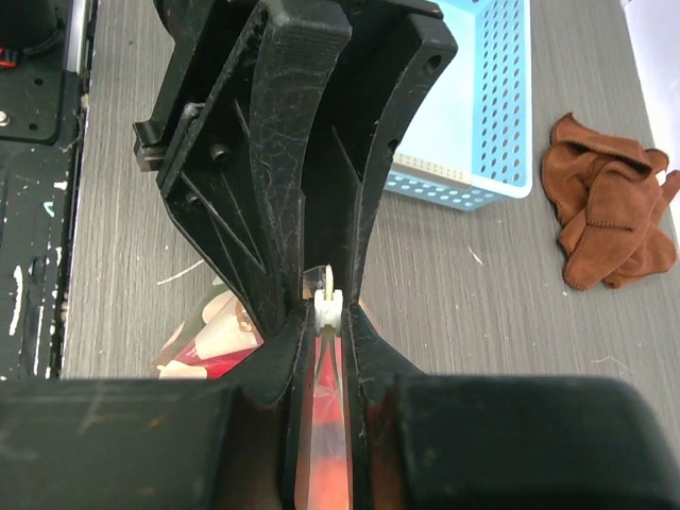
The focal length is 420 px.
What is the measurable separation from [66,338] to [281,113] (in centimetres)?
28.5

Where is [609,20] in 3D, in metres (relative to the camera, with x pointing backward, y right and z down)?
(-0.621, 0.413, -0.359)

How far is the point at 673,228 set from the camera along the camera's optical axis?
563 mm

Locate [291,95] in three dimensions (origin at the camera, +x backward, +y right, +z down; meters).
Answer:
(-0.110, -0.011, -0.043)

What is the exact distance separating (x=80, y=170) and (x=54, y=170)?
18 mm

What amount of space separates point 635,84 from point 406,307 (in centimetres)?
52.3

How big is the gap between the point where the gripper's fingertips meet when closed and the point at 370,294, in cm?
24.7

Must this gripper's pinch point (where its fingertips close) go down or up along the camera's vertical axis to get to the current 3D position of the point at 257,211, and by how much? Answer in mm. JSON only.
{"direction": "up", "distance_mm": 34}

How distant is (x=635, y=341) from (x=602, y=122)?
0.293 meters

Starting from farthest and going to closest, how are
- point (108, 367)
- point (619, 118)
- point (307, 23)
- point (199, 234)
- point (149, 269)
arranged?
point (619, 118) → point (149, 269) → point (108, 367) → point (199, 234) → point (307, 23)

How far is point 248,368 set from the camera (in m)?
0.088

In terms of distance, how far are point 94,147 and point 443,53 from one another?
0.317 m

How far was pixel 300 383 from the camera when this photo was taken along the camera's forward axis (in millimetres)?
80

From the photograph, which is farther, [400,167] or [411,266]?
[411,266]

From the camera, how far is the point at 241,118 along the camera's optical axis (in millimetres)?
125

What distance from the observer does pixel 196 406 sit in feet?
0.110

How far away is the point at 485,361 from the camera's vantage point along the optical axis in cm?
41.7

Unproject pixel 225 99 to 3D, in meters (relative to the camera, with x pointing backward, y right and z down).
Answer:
(-0.120, -0.031, -0.046)

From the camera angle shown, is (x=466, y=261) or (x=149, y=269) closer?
(x=149, y=269)

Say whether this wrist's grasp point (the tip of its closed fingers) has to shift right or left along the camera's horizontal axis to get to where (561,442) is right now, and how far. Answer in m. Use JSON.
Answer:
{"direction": "right", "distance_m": 0.019}

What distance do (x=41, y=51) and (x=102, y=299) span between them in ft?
0.686

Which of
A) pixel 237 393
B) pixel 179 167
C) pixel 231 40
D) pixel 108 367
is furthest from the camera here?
pixel 108 367

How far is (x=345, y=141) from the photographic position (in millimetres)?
150

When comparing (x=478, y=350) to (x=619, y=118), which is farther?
(x=619, y=118)

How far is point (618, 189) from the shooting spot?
1.524ft

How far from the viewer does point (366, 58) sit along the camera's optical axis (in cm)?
13.6

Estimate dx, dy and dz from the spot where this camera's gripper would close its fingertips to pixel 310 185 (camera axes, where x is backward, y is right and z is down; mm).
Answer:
(-17, -7, -47)
